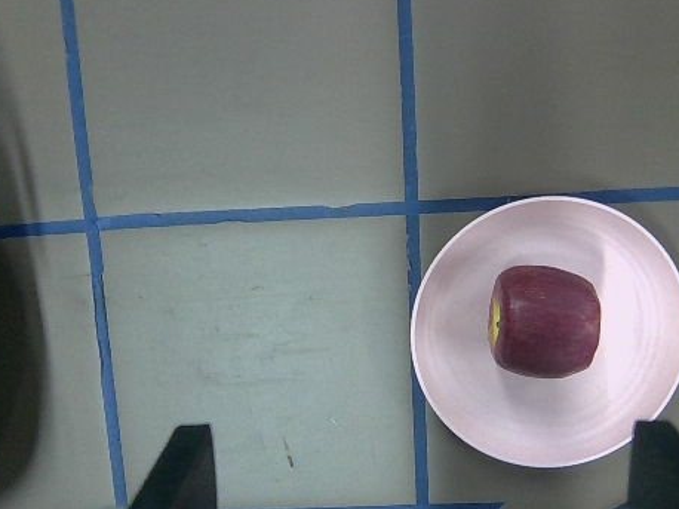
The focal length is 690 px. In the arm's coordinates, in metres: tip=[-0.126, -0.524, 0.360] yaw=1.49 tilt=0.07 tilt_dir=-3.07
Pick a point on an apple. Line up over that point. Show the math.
Apple: pixel (547, 321)
Going straight down, the gripper lands at: (403, 259)
Offset right in the picture ~ 0.089 m
Offset up in the picture ~ -0.031 m
Picture right, in the arm's axes = (cos(yaw), sin(yaw)) = (cos(1.49), sin(1.49)) = (0.081, 0.997)
Picture up, in the arm's axes = (-sin(yaw), cos(yaw)) = (-0.997, 0.081)
Move = offset right * picture right + offset up * picture up = 0.089 * (0.081, 0.997) + (-0.031) * (-0.997, 0.081) = (0.038, 0.086) m
New position = tip + move = (-0.126, -0.524) + (0.038, 0.086) = (-0.088, -0.438) m
Distance to move = sqrt(0.038**2 + 0.086**2) = 0.094 m
Lined up before the move (within 0.02 m)? 0.094 >= 0.02, so no
